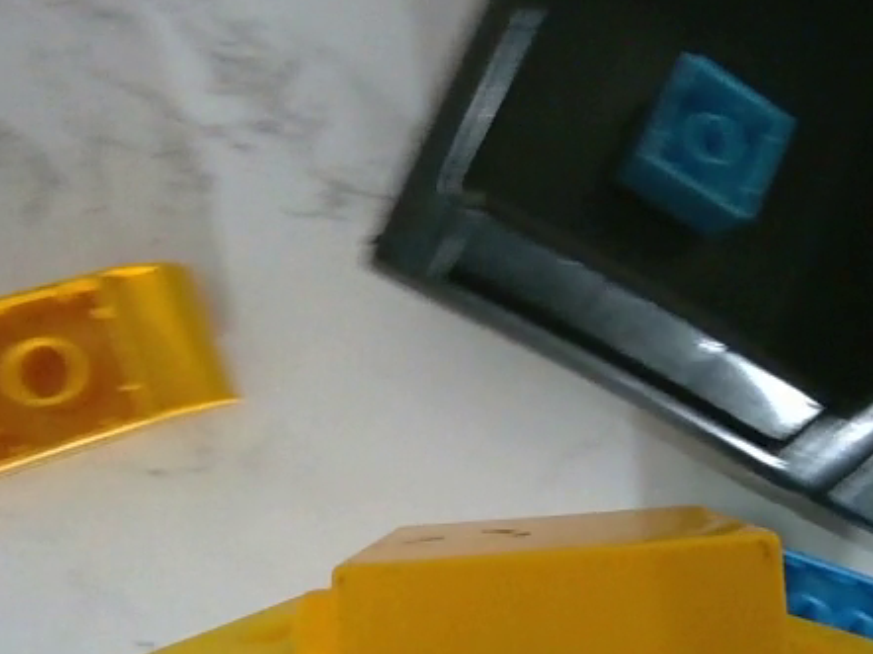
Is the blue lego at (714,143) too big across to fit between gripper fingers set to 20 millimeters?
yes
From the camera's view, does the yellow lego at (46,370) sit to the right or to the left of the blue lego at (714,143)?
left
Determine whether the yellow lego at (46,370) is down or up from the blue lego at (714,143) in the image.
down
